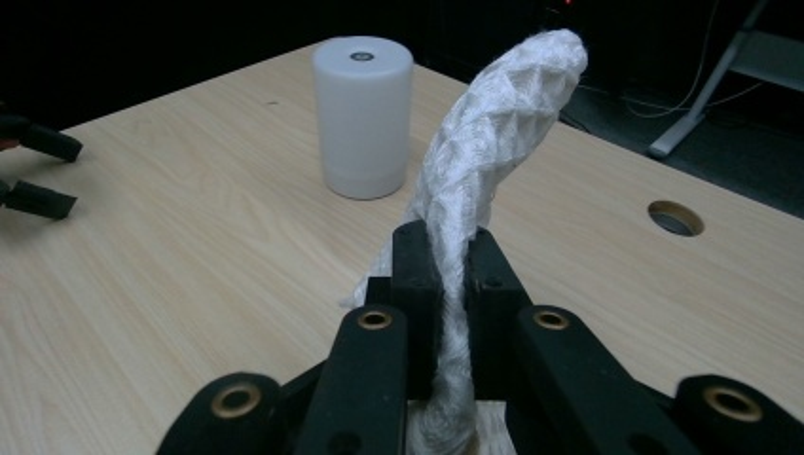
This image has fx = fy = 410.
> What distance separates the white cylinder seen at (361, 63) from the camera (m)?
0.320 metres.
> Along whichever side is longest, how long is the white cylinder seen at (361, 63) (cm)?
13.8 centimetres.
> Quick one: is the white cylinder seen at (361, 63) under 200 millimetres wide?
Yes.
